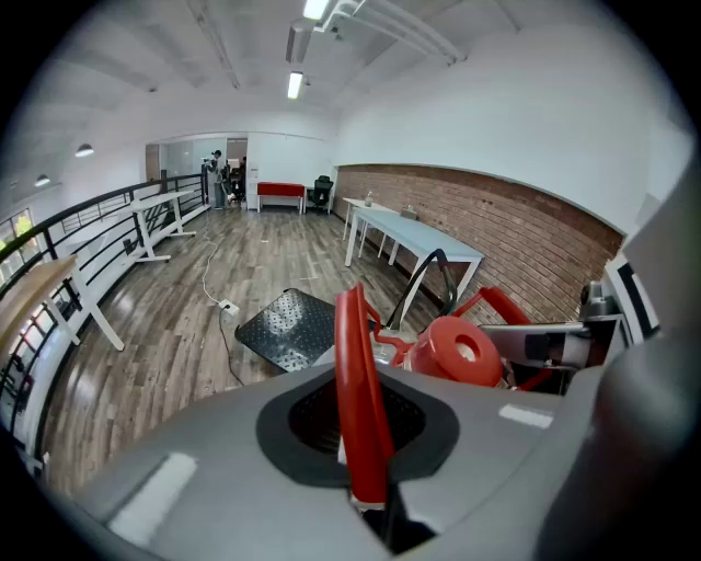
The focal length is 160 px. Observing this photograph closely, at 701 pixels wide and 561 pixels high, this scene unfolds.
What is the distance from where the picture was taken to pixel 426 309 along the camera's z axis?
1.62m

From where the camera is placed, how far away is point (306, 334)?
3.055 ft

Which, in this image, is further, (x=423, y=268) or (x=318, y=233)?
(x=318, y=233)

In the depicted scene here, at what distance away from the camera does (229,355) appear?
0.84 m

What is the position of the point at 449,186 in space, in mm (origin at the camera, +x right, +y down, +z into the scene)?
(1029, -958, 1424)

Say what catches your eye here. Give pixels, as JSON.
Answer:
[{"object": "cap", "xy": [460, 352]}]

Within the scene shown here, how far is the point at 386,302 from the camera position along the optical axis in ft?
5.28

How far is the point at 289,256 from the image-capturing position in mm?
2022

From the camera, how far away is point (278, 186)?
11.742ft

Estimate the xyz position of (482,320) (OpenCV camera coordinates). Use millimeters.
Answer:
(1175, 368, 1212)

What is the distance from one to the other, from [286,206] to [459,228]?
452.1 cm

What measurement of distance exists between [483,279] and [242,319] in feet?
6.53

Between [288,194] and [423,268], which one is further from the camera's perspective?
[288,194]

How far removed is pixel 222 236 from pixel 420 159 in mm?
3021

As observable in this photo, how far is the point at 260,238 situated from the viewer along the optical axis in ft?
7.74

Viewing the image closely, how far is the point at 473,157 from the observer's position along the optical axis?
104.9cm

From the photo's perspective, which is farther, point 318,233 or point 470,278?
point 318,233

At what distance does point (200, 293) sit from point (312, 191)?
386.8 centimetres
